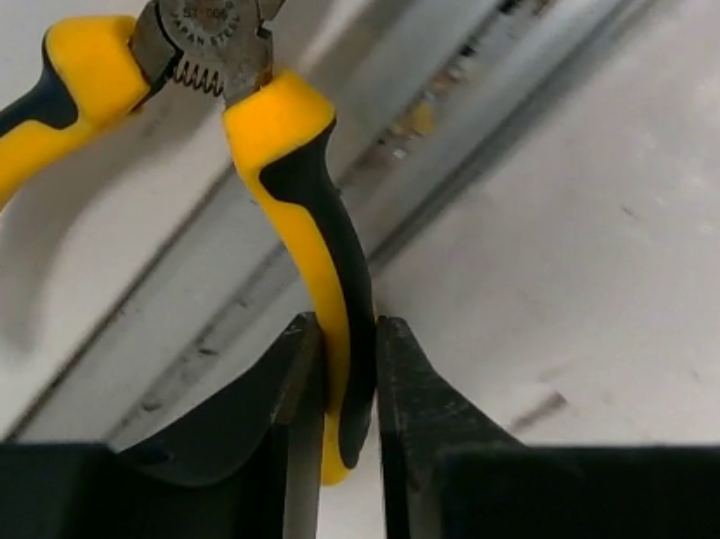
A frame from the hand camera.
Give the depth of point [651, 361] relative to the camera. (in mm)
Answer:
148 millimetres
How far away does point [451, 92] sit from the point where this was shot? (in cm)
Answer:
13 centimetres
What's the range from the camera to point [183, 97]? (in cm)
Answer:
13 centimetres
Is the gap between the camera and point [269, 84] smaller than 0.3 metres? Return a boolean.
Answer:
true
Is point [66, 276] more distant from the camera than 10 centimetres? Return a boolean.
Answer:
true
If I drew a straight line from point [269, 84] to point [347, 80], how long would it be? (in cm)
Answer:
2 centimetres
